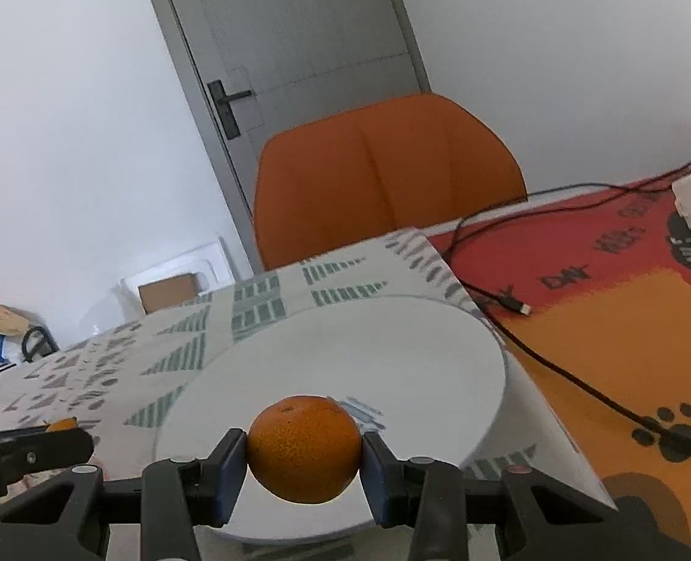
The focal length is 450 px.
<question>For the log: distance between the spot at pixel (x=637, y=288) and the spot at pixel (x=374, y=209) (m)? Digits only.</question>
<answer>0.542</answer>
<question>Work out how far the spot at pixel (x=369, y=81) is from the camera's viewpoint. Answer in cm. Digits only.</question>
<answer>162.5</answer>
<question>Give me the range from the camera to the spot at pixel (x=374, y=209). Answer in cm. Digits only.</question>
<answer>81.2</answer>
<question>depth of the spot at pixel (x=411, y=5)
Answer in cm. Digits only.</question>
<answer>146.0</answer>
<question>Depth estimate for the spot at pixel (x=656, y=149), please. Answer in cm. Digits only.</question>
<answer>64.9</answer>
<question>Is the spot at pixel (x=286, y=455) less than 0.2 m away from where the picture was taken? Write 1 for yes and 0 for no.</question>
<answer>1</answer>
